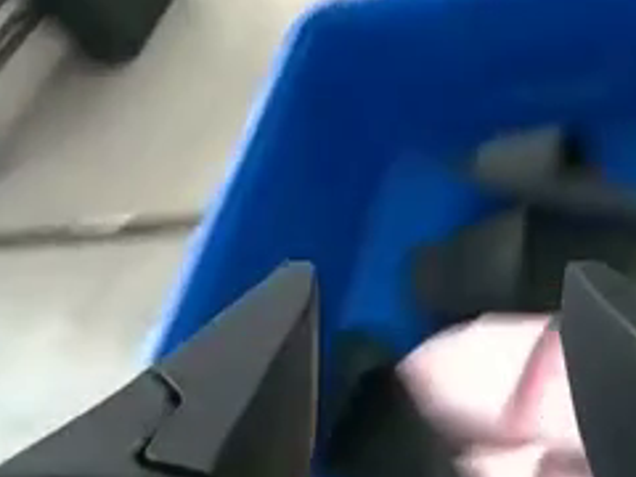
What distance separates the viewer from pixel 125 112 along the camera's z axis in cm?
355.9

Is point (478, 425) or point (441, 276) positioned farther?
point (441, 276)

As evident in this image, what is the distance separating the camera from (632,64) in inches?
30.63

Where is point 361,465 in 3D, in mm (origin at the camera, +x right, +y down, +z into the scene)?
(33, 164, 642)

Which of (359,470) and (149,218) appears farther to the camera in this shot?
(149,218)

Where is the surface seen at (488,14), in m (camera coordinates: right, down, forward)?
(0.159, -0.208, 0.775)

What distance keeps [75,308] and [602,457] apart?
2837mm

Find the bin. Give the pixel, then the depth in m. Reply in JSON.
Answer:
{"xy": [319, 178], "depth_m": 0.807}

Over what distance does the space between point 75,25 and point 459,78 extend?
3.24 m

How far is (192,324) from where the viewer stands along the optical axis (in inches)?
24.97

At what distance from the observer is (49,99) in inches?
157.91

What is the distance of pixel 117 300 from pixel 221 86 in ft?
3.30

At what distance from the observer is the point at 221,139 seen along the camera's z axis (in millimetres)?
3051

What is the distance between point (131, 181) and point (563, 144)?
2.60 meters

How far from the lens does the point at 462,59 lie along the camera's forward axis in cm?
82.0

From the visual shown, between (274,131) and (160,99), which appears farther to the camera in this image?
(160,99)

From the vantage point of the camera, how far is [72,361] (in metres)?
2.63

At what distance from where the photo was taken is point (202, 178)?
2.94 m
